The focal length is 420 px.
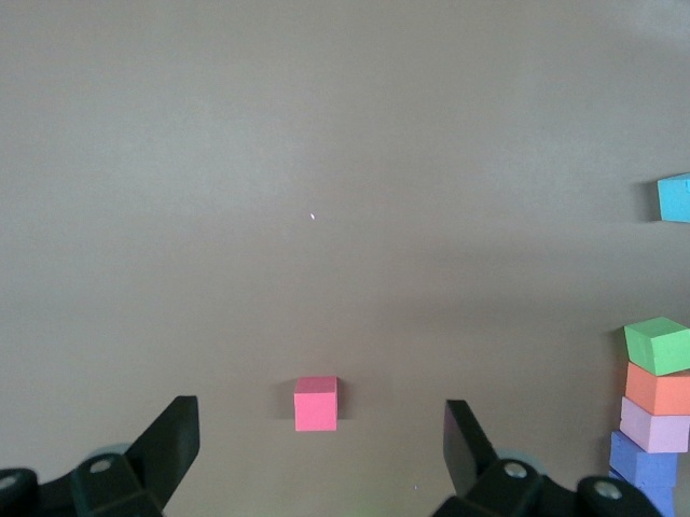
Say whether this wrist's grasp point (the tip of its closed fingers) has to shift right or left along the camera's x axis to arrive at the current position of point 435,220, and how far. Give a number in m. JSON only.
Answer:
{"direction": "right", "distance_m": 0.140}

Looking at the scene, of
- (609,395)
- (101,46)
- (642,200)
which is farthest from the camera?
(609,395)

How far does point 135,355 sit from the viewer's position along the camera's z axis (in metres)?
0.65

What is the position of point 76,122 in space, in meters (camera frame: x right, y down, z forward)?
(-0.393, -0.204, 0.598)

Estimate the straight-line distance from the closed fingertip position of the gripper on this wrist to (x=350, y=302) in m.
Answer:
0.48

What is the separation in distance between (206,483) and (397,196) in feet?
1.84

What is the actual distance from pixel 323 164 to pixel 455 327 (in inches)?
12.69

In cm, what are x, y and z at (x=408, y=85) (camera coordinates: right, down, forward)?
(8.6, -25.6, 59.9)

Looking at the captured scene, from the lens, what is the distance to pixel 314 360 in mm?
657

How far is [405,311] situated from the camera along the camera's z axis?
2.127ft

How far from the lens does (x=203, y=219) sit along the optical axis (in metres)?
0.62

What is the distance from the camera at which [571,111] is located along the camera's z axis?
0.61 m

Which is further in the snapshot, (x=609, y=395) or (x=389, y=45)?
(x=609, y=395)

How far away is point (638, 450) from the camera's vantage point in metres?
0.63

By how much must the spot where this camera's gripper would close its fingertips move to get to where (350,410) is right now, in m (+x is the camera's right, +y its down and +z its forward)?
(0.014, 0.176, 0.507)

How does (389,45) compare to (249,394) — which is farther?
(249,394)

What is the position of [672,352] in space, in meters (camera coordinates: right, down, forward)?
(0.469, 0.130, 0.600)

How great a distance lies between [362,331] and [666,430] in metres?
0.47

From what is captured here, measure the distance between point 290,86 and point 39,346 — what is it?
0.56 m

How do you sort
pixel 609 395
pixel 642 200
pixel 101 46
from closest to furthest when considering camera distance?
pixel 101 46 → pixel 642 200 → pixel 609 395

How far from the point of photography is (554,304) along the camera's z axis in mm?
652

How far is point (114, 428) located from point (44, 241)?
31.3 centimetres

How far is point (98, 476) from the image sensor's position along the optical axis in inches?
3.93

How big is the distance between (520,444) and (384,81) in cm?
61.3

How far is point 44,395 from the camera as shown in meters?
0.66

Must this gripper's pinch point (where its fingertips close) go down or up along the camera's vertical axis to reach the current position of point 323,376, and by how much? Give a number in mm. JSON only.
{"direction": "down", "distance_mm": 117}

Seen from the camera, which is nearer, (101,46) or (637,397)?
(101,46)
